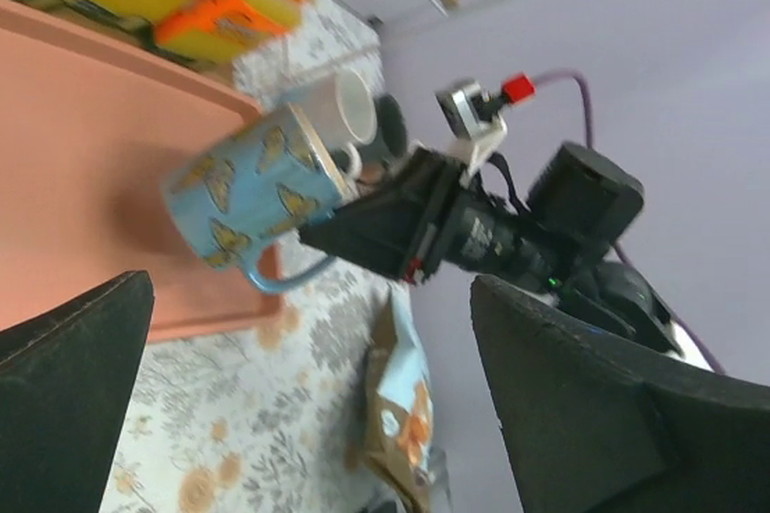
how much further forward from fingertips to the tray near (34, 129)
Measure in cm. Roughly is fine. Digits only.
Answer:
20
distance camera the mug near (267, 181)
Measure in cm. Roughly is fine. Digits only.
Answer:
37
